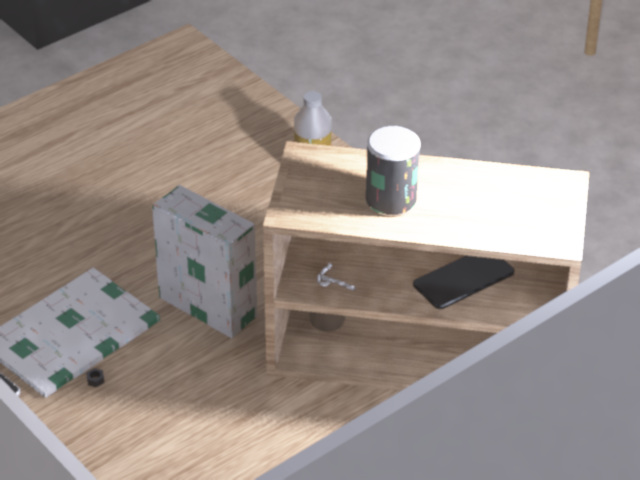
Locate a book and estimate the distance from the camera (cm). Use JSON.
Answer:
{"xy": [72, 331], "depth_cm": 289.1}

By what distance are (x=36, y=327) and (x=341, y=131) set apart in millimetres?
1517

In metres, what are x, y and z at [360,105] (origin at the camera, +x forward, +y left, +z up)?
(4.355, -0.094, 0.314)

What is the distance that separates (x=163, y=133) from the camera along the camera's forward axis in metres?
3.28

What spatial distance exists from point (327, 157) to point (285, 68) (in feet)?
5.70

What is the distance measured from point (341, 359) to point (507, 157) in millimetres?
1470

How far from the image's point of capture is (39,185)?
3.17 m

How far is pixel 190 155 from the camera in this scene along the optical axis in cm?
323.5

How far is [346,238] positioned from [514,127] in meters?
1.73

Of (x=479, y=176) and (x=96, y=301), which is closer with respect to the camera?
(x=479, y=176)

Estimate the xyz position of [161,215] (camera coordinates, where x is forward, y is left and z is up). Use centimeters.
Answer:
(283.6, 24.1, 3.7)

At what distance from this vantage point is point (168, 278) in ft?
9.57

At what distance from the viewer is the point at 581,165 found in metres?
4.19

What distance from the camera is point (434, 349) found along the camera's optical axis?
2.86 metres

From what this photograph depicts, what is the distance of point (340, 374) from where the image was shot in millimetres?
2820

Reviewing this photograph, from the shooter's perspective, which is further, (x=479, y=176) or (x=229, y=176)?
(x=229, y=176)

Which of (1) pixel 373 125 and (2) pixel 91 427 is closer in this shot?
(2) pixel 91 427

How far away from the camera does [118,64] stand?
343.3 centimetres
